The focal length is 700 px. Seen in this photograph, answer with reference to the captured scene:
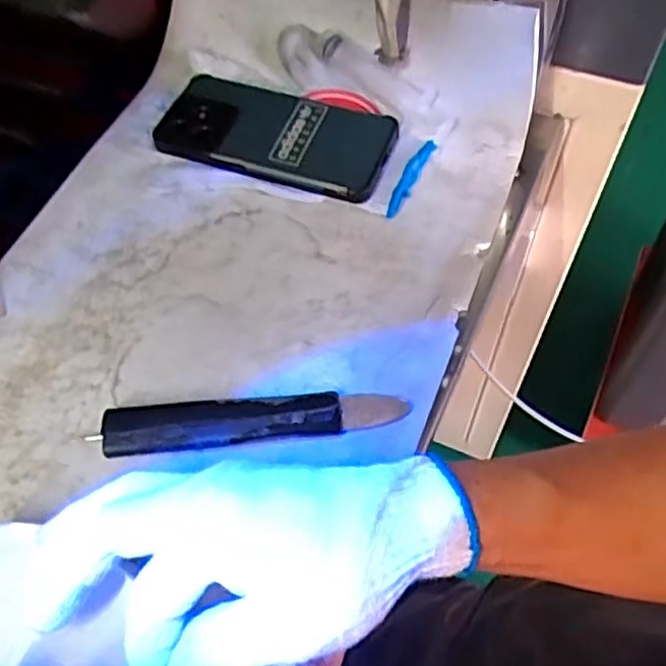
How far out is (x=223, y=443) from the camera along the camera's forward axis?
0.38 metres

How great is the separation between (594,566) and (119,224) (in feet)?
1.18

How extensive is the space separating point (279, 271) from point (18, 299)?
16.7 centimetres

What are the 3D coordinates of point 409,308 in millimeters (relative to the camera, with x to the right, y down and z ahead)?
(48, -15, 442)

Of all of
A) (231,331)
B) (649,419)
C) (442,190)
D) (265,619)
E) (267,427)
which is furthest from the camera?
(649,419)

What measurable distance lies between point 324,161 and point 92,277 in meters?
0.17

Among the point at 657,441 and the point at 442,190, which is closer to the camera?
the point at 657,441

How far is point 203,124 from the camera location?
507 mm

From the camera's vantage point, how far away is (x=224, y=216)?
0.48 metres

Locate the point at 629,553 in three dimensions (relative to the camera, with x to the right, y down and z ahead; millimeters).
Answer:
(139, 103, 328)

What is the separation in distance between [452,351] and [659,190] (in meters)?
1.48

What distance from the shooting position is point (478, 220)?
1.580 feet

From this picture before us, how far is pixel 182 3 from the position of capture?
1.821ft

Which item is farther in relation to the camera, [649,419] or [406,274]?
[649,419]

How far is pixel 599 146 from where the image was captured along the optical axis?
563 mm

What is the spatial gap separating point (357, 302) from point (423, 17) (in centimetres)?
21.7

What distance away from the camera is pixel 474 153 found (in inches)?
20.08

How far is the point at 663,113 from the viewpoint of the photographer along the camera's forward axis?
147.5 centimetres

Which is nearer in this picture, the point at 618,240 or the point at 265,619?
the point at 265,619

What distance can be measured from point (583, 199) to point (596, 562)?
1.221 feet

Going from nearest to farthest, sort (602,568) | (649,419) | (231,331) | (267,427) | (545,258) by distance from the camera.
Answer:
(602,568)
(267,427)
(231,331)
(545,258)
(649,419)

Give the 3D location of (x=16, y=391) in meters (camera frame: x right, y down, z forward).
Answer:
(-0.186, 0.035, 0.411)

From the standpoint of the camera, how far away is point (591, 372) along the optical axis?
4.460 ft
